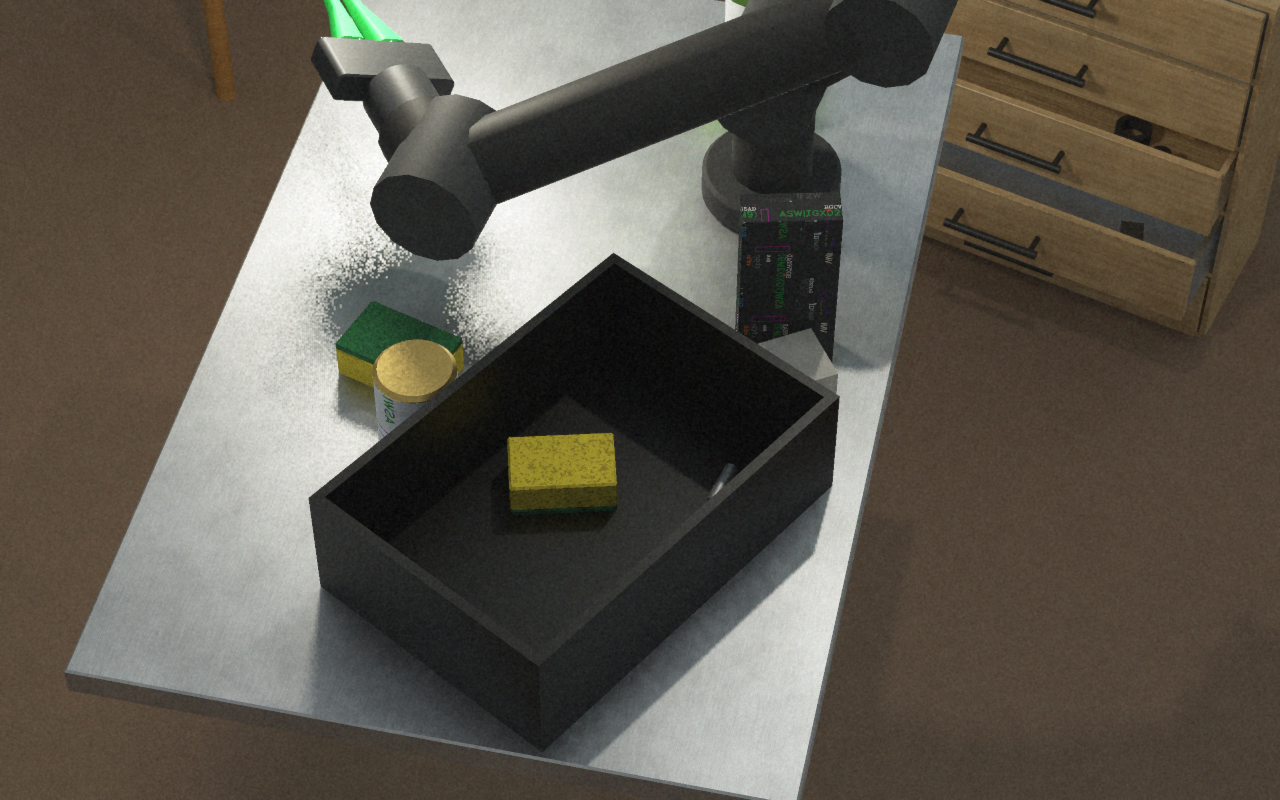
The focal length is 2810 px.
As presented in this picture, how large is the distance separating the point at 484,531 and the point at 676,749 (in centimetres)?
28.1

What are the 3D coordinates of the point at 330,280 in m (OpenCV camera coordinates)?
(-0.293, -0.113, 2.666)

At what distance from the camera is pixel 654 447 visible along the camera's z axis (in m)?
2.525

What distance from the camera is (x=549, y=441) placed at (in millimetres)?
2481

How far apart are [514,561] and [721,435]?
0.232 metres

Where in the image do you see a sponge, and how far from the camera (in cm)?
[562, 474], 245.6 cm

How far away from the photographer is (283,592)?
7.940 ft

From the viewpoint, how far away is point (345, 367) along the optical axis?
2.575m

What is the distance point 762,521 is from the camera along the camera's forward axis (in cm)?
241.9

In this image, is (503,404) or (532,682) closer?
(532,682)

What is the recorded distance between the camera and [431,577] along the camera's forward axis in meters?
2.280

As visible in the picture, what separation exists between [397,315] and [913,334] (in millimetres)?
1294

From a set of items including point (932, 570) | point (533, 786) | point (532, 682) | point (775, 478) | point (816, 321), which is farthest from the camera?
point (932, 570)

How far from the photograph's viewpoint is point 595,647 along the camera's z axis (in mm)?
2286

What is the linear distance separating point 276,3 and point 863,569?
1.340 metres

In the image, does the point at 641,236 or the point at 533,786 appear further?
the point at 533,786

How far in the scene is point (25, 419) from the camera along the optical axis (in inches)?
143.11

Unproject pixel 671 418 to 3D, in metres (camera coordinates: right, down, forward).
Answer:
(0.029, 0.017, 2.548)
